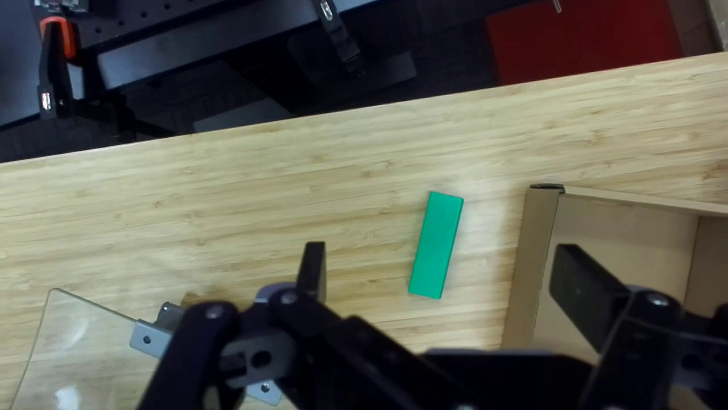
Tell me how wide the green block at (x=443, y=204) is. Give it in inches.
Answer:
1.2 inches
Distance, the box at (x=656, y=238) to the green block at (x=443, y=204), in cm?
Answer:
Straight line: 19.0 centimetres.
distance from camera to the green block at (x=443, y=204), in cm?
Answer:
I'd estimate 36.1 centimetres.
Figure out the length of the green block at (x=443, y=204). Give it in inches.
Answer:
It's about 3.6 inches long.
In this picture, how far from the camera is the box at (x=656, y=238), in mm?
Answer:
Around 368 millimetres.
